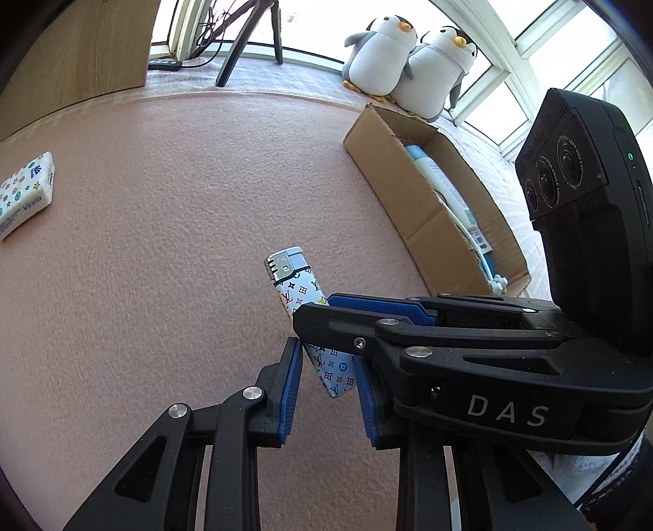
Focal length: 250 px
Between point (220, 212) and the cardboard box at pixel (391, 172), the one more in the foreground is point (220, 212).
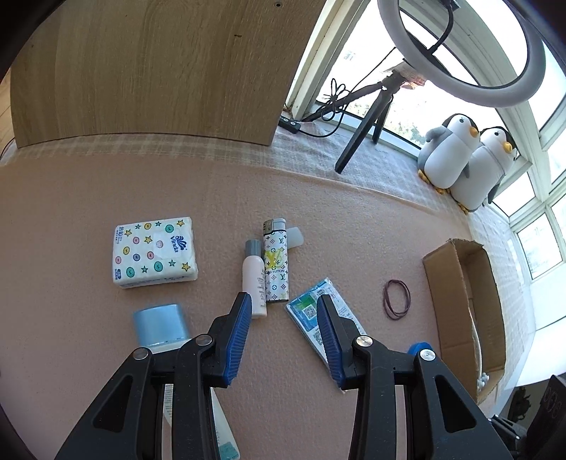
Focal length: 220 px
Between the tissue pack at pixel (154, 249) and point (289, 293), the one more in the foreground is the tissue pack at pixel (154, 249).
